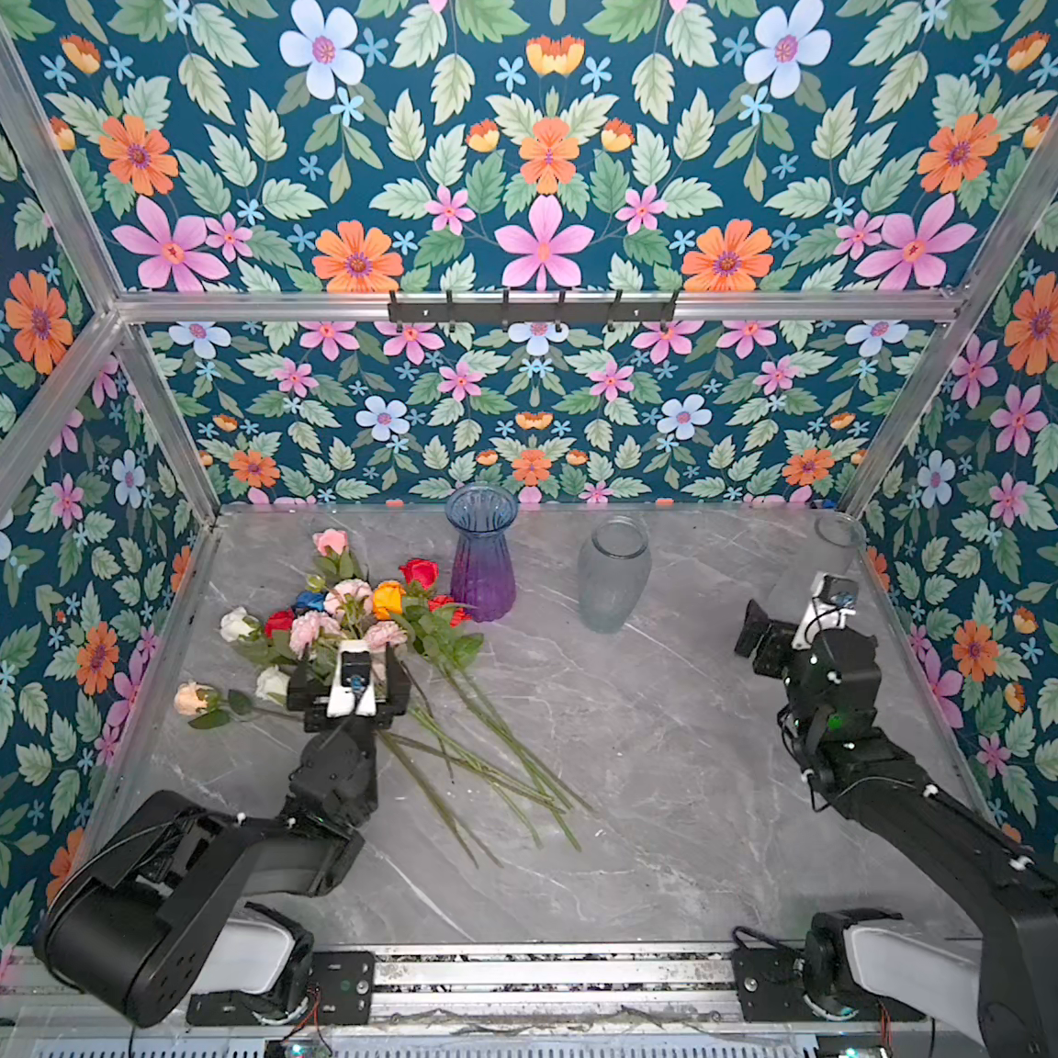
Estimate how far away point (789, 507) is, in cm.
126.3
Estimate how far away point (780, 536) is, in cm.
118.7
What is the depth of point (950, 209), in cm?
86.2
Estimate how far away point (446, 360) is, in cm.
102.8
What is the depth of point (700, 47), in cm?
72.2
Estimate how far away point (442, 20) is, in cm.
70.3
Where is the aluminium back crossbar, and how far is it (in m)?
(540, 309), 0.943 m
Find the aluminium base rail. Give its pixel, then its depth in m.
(535, 1018), 0.734 m
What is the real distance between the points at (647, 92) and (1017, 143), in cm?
45.9
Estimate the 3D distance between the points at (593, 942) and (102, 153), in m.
1.10
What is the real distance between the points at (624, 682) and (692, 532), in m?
0.35
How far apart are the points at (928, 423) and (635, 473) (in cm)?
45.7
